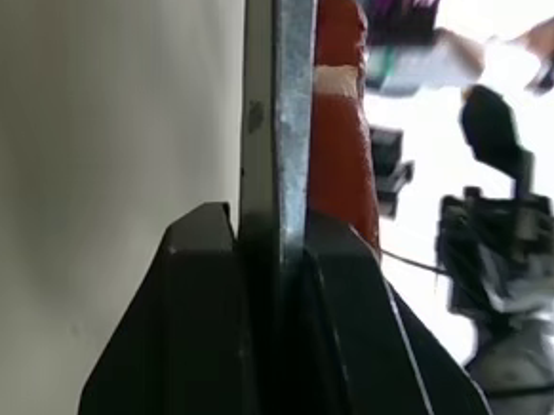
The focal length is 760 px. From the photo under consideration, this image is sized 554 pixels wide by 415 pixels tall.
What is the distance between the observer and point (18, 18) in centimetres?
14.8

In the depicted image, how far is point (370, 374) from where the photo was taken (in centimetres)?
6.4

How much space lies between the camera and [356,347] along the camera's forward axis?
0.217 feet

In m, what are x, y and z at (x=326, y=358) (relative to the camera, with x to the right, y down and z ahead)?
(0.004, 0.013, 0.066)

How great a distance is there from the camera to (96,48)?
0.592 ft

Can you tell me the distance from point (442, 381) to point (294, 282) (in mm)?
16

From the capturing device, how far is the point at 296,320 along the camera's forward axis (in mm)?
74

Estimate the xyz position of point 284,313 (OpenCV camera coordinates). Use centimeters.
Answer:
(0.1, 1.0, 7.4)

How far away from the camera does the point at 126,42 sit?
7.71 inches

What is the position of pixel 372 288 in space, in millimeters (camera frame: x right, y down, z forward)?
(9, 7, 72)

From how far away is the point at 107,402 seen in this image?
2.54 inches

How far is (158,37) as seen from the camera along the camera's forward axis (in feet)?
0.70

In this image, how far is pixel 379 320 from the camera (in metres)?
0.07

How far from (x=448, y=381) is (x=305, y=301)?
0.01 m
